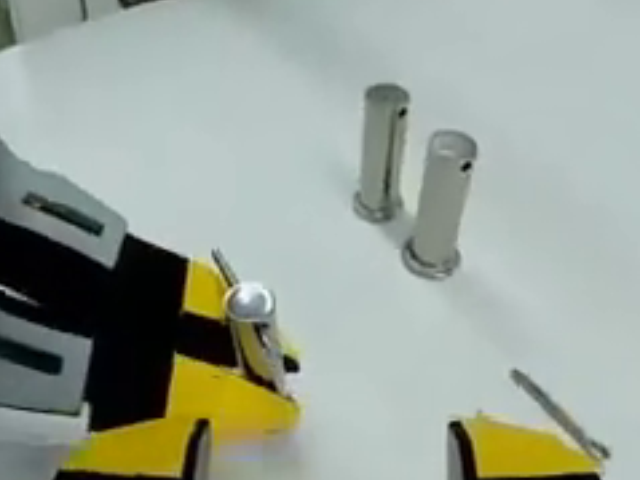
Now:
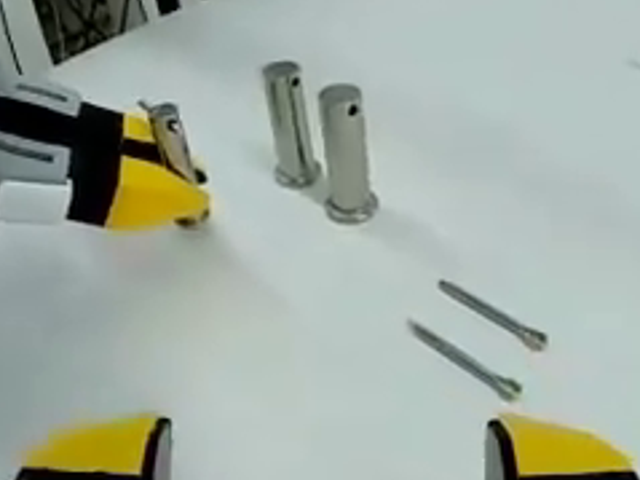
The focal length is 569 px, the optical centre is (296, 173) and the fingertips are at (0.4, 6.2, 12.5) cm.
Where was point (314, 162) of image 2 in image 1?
[398, 199]
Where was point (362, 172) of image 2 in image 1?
[452, 227]
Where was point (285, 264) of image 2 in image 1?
[349, 307]
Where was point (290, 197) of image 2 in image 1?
[365, 229]
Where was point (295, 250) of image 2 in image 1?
[363, 294]
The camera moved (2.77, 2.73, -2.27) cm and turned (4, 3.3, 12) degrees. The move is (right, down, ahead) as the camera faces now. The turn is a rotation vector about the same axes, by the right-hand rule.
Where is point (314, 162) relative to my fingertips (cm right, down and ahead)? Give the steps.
Match in image 1: (398, 199)
Lens distortion: small
Without the rotation = (398, 199) rotated by (-4, -3.3, -12) degrees = (372, 220)
Parallax in x = 372 - 314 = 58 px
Pixels from centre = 372 - 296 = 76 px
Depth = (focal length × move right - pixels from centre × move ahead) / parallax = (569 × 2.77 - 76 × (-2.27)) / 58 = (1576.13 - (-172.52)) / 58 = 1748.65 / 58 = 30.1 cm
Right of the camera = (x - centre x) × depth / focal length = (314 - 296) × 30.1 / 569 = 1.0 cm
Down from the camera = (y - centre y) × depth / focal length = (162 - 173) × 30.1 / 569 = -0.6 cm
Offset = (right, down, depth) - fingertips = (1.0, -0.6, 30.1) - (0.4, 6.2, 12.5) = (0.6, -6.8, 17.6) cm
Would the fingertips close on that exact spot? no
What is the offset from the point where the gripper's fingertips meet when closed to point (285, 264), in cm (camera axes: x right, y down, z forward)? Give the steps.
Match in image 1: (349, 307)
Lens distortion: small
Without the rotation = (349, 307) rotated by (-4, -3.3, -12) degrees = (348, 338)
Parallax in y = 338 - 264 = 74 px
Pixels from centre = 338 - 173 = 165 px
Depth = (focal length × move down - pixels from centre × move ahead) / parallax = (569 × 2.73 - 165 × (-2.27)) / 74 = (1553.37 - (-374.55)) / 74 = 1927.92 / 74 = 26.1 cm
Right of the camera = (x - centre x) × depth / focal length = (285 - 296) × 26.1 / 569 = -0.5 cm
Down from the camera = (y - centre y) × depth / focal length = (264 - 173) × 26.1 / 569 = 4.2 cm
Offset = (right, down, depth) - fingertips = (-0.5, 4.2, 26.1) - (0.4, 6.2, 12.5) = (-0.9, -2.0, 13.6) cm
Would the fingertips close on that exact spot? no
